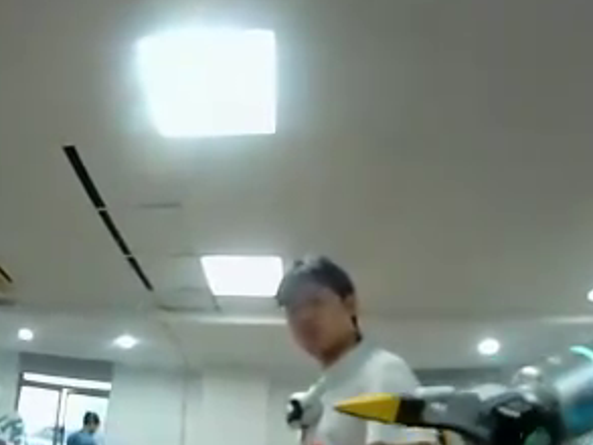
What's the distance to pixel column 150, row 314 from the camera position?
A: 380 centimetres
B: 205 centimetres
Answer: A
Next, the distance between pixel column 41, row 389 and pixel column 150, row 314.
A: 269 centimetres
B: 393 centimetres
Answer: A
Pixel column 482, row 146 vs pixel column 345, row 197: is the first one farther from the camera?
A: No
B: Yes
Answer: A
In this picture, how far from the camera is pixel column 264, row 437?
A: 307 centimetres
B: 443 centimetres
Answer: B
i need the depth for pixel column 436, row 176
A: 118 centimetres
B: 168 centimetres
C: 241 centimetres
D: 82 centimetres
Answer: C
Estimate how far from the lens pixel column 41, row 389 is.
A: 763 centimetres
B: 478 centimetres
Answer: B
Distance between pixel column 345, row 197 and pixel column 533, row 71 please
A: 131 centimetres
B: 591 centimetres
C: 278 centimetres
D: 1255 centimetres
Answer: A
